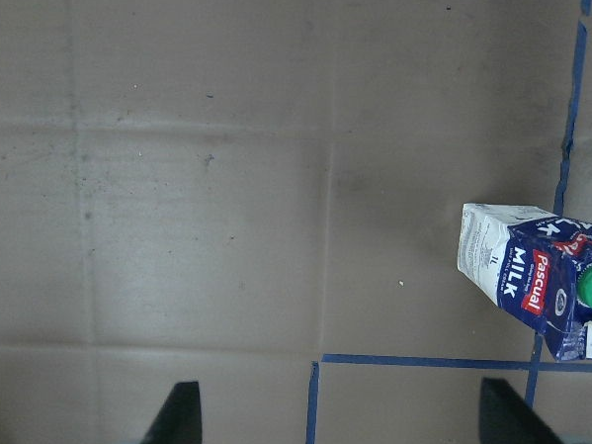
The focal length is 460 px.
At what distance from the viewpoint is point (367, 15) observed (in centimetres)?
43.1

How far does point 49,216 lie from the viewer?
0.48 metres

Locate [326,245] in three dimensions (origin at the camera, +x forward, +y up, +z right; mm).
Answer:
(475, -25, 32)

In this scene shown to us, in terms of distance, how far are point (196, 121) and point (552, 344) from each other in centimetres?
36.1

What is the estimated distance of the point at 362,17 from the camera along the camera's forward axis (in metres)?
0.43

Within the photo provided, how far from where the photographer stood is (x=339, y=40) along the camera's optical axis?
436mm

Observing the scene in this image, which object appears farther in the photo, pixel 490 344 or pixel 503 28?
pixel 490 344

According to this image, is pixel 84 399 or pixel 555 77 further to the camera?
pixel 84 399

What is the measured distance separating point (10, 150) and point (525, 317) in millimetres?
499

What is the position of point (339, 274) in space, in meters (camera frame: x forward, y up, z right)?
(0.481, -0.055, 0.046)

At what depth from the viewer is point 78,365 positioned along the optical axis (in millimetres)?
511

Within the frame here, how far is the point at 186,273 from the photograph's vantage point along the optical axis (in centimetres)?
48.6

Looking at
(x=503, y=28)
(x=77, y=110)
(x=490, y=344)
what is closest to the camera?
(x=503, y=28)

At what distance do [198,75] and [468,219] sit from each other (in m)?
0.30

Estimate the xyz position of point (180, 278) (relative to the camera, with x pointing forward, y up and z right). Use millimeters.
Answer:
(487, -60, -122)

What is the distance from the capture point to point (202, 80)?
44.8 cm

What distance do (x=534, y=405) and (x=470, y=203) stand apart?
246mm

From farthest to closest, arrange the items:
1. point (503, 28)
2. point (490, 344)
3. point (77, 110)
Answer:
point (490, 344) → point (77, 110) → point (503, 28)

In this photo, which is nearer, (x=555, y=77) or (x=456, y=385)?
(x=555, y=77)

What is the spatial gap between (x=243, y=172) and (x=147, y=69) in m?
0.14

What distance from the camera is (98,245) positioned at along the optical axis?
1.586 feet

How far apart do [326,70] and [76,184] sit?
0.909 feet

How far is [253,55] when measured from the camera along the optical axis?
17.39 inches
